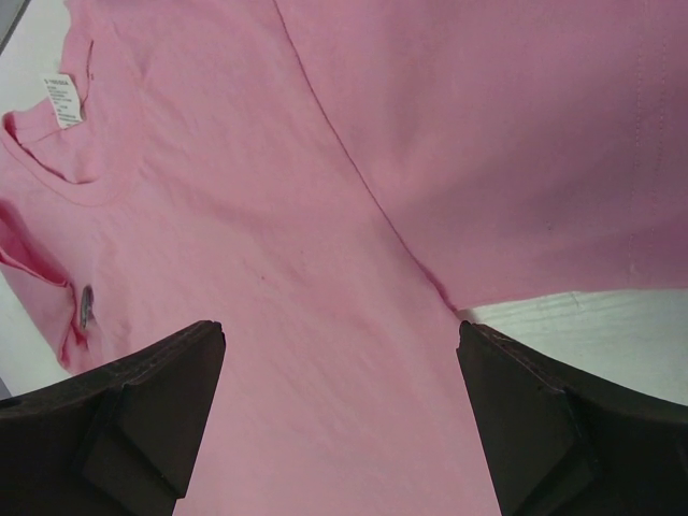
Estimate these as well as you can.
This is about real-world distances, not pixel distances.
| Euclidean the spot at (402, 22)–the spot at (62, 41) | 25.2 centimeters. |
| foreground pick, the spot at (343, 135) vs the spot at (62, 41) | The spot at (343, 135). |
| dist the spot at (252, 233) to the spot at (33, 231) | 28.9 centimeters. |
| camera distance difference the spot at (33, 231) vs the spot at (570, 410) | 33.4 centimeters. |
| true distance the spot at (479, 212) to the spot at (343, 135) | 7.4 centimeters. |
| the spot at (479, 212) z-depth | 18.3 centimeters. |
